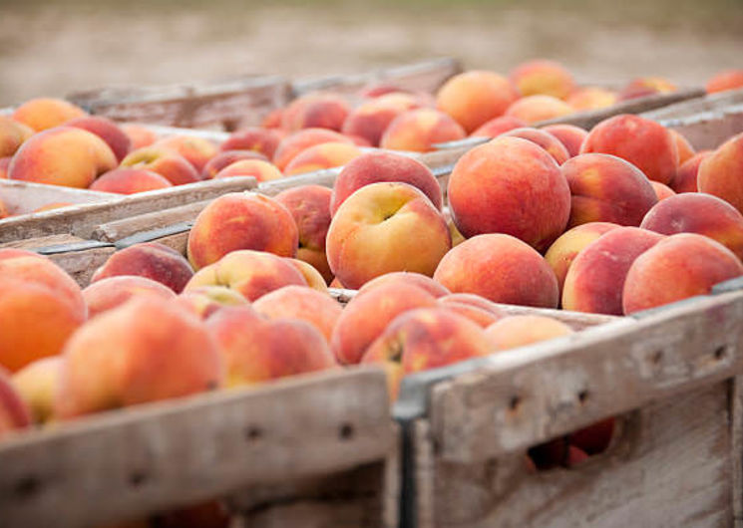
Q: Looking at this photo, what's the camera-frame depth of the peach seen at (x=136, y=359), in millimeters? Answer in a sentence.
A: In this image, the depth of the peach seen at (x=136, y=359) is roughly 668 mm.
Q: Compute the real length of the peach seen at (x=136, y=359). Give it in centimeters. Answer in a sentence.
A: Measured end to end, the peach seen at (x=136, y=359) is approximately 7.1 cm.
